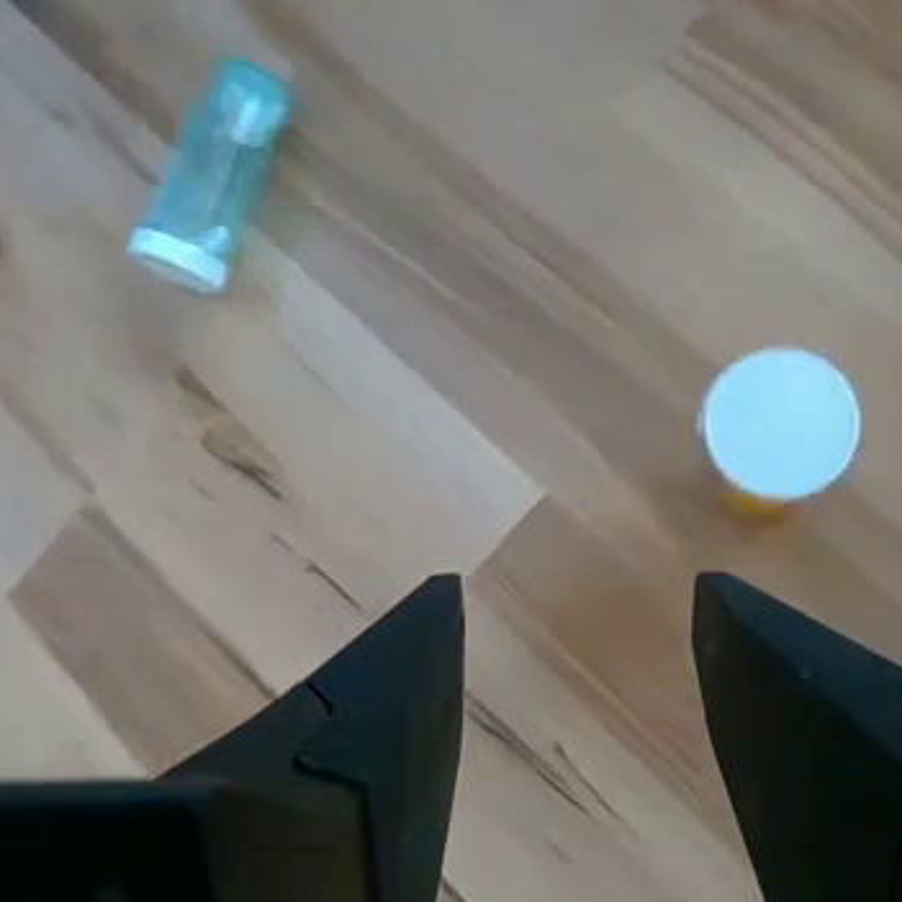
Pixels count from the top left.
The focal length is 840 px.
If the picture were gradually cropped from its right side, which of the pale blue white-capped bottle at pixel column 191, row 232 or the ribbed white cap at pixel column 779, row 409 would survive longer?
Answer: the pale blue white-capped bottle
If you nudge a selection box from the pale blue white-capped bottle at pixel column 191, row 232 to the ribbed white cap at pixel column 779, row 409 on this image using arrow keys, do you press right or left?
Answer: right
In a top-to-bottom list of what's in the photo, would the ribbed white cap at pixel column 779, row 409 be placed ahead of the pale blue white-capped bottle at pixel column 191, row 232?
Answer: no
